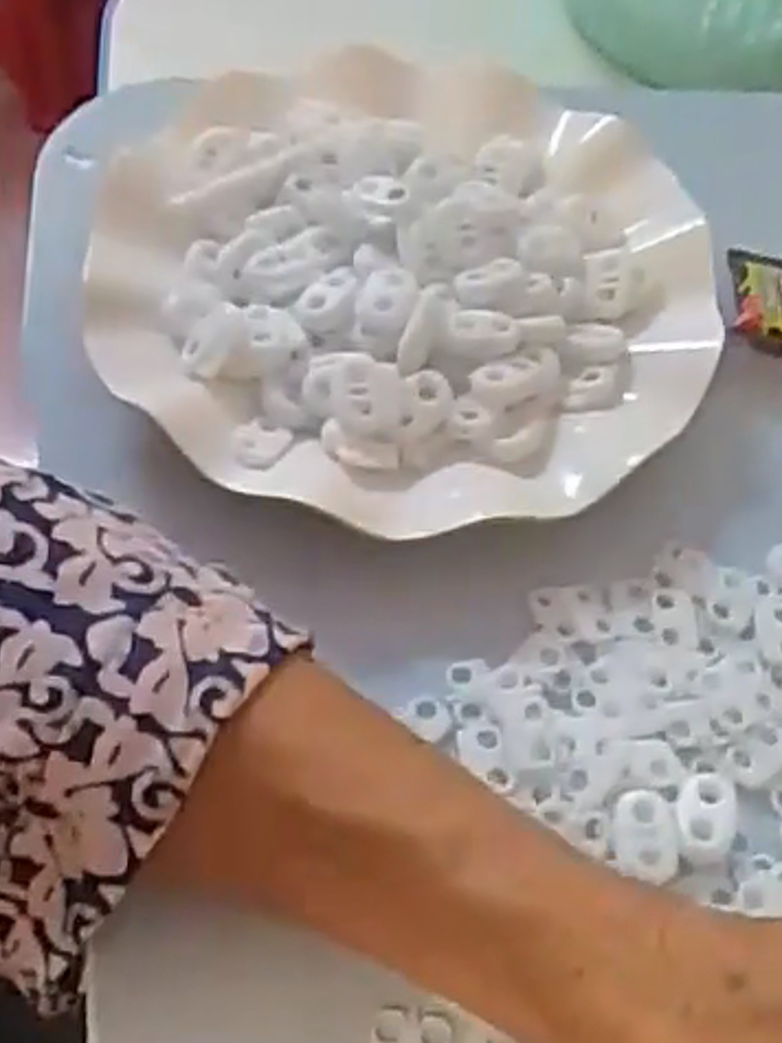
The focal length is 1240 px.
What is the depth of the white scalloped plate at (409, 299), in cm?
38.4
